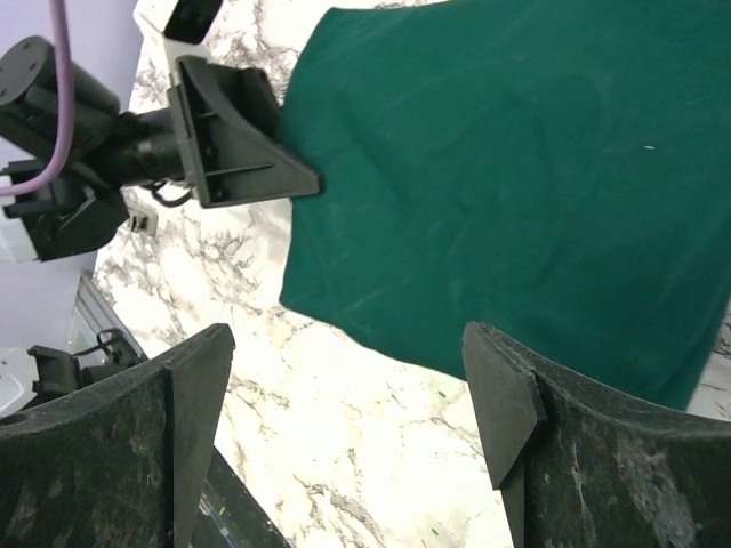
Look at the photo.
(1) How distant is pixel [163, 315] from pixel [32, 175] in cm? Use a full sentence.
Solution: From pixel [32, 175] to pixel [163, 315] it is 27.4 cm.
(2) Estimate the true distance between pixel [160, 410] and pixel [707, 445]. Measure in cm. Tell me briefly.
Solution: Straight-line distance, pixel [160, 410] to pixel [707, 445]: 9.3 cm.
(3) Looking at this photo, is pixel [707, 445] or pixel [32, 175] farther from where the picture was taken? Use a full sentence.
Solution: Seen from the camera, of pixel [707, 445] and pixel [32, 175] the further one is pixel [32, 175].
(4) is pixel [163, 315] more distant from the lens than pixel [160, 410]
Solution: Yes
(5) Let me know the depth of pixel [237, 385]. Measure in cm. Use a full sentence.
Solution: The estimated depth of pixel [237, 385] from the camera is 47.6 cm.
